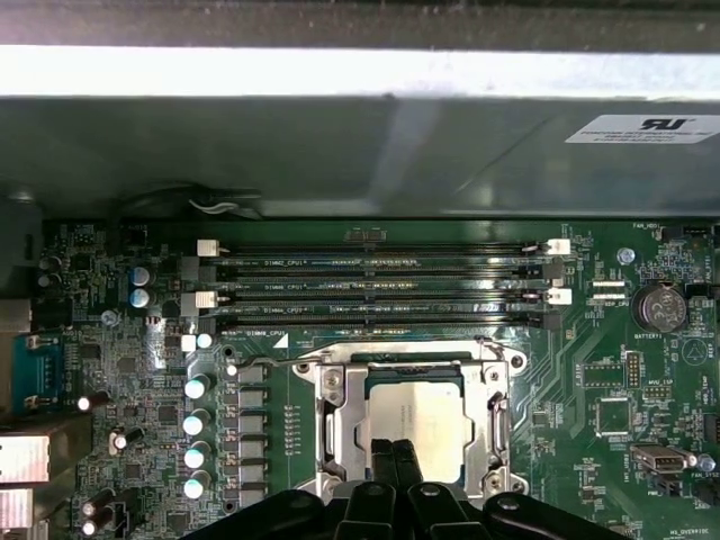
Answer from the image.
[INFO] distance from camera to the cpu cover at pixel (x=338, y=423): 185 millimeters
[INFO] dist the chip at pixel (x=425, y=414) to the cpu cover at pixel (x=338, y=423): 37 millimeters
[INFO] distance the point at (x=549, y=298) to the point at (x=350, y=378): 88 millimeters
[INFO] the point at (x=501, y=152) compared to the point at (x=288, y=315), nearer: the point at (x=501, y=152)
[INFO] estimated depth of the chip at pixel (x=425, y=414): 186 millimeters
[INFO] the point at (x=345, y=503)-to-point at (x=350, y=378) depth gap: 79 millimeters
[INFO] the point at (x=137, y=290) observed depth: 182 millimeters
